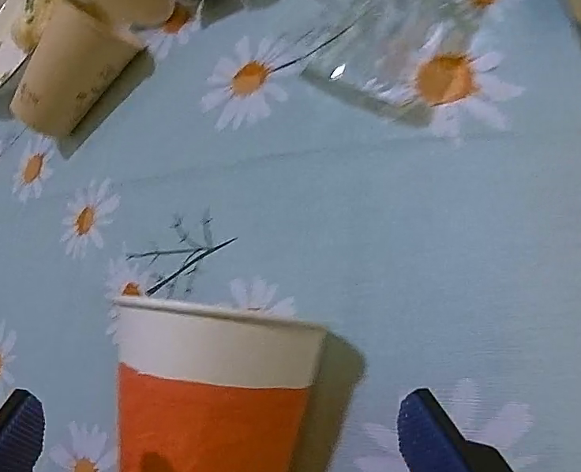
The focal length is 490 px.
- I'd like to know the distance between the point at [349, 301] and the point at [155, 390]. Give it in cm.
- Around 8.3 cm, point to point.
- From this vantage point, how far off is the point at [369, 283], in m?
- About 0.184 m from the camera.
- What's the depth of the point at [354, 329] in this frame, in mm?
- Its depth is about 180 mm.
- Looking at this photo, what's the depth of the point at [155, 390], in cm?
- 13.5 cm from the camera.
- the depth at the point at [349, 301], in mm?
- Around 185 mm.
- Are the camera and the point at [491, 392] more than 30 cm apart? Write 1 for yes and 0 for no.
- 0
